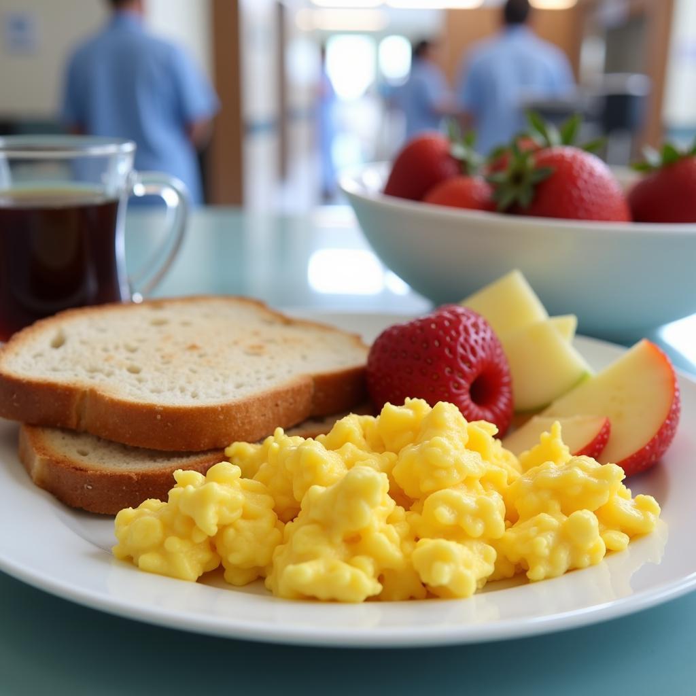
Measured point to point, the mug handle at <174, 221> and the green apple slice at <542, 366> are 8 inches apart.
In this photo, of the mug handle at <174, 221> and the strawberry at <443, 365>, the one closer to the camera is the strawberry.
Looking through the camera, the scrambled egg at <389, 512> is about 12 inches away.
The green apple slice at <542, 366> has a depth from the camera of 17 inches.
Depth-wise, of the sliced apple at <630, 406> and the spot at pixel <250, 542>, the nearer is the spot at pixel <250, 542>.
